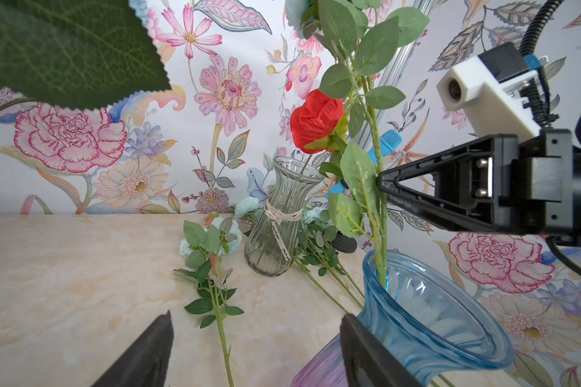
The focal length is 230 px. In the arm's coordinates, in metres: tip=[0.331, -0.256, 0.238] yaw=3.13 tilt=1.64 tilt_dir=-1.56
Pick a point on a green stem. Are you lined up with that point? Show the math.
Green stem: pixel (334, 299)
Where the gripper would land if lowered straight down: below the picture
Error right in the picture ≈ 0.222 m
Error up in the picture ≈ 0.278 m
Picture right, in the arm's axes = (cos(yaw), sin(yaw)) = (cos(3.13), sin(3.13)) = (-1.000, 0.012)
Picture up, in the arm's axes = (-sin(yaw), cos(yaw)) = (-0.012, -1.000)
Move = error right * picture right + error up * picture up = 0.222 * (-1.000, 0.012) + 0.278 * (-0.012, -1.000) = (-0.225, -0.275) m
Target = tip + move = (0.331, -0.256) + (-0.225, -0.275) = (0.106, -0.531) m
Length of the move = sqrt((-0.225)^2 + (-0.275)^2) = 0.355 m
Lined up (within 0.02 m)? 0.355 >= 0.02, so no
